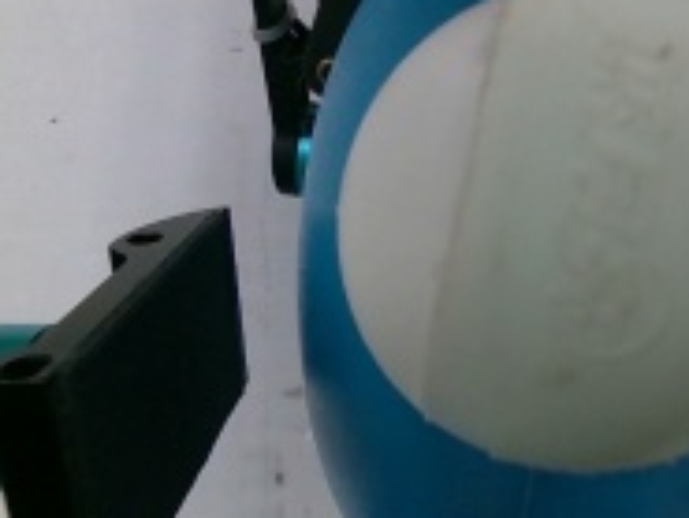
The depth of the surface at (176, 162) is 30.5 cm.
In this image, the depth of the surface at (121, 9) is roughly 30.6 cm.
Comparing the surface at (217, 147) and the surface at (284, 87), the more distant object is the surface at (217, 147).
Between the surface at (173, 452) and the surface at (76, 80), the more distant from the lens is the surface at (76, 80).
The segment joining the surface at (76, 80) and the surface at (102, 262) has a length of 6.7 cm.
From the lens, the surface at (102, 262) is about 31.2 cm away.
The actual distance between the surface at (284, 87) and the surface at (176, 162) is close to 14.9 cm.
